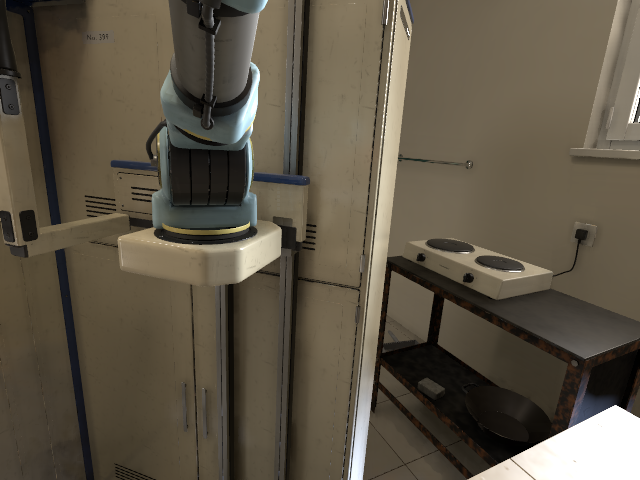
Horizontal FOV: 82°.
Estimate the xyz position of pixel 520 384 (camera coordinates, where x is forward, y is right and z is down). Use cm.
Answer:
(176.6, 96.7, 69.7)

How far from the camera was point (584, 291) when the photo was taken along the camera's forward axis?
148.3 centimetres

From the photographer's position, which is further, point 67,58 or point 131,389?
point 131,389

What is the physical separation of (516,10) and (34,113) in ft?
6.23

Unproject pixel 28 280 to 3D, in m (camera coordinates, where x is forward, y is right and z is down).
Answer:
(0.813, -0.647, 0.090)

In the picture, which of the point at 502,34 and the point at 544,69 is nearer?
the point at 544,69

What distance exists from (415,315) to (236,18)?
2.36 metres

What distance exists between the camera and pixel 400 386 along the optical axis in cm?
189.5

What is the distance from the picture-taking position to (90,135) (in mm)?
777

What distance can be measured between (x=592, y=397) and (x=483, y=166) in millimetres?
1194

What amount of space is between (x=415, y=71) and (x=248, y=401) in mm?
2145

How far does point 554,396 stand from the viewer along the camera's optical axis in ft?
5.32

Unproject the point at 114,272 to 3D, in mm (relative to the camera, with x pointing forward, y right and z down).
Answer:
(848, -476, 75)

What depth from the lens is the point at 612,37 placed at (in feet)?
4.46

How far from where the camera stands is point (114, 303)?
2.857 feet

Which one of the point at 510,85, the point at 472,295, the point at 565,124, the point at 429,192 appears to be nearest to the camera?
the point at 472,295

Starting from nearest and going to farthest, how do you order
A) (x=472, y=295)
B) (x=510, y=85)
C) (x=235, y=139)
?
(x=235, y=139) < (x=472, y=295) < (x=510, y=85)

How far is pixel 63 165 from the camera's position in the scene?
82.1 centimetres

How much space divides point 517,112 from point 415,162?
0.70 m

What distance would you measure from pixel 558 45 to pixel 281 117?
4.871 feet

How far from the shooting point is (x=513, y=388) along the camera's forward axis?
180.1cm

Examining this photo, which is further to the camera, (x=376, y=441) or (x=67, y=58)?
(x=376, y=441)

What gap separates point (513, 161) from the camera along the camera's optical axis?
1.72 m
